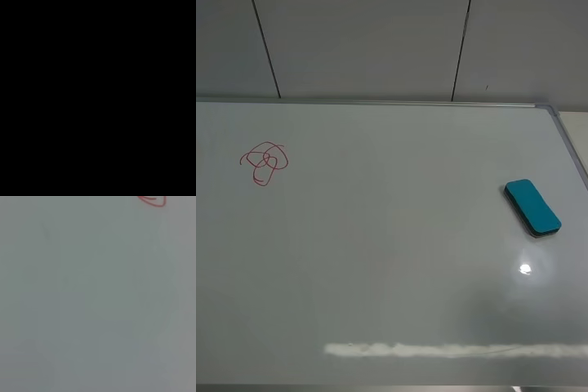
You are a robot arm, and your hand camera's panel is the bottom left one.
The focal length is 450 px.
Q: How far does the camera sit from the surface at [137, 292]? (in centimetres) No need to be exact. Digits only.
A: 42
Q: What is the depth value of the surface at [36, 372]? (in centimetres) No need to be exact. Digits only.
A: 38
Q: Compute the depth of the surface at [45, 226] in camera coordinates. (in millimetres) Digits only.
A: 443
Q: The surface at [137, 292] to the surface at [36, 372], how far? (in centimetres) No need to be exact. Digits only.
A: 12
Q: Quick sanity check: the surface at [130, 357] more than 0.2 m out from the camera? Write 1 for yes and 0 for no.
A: 1
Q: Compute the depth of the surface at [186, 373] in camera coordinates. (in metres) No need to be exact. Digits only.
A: 0.39
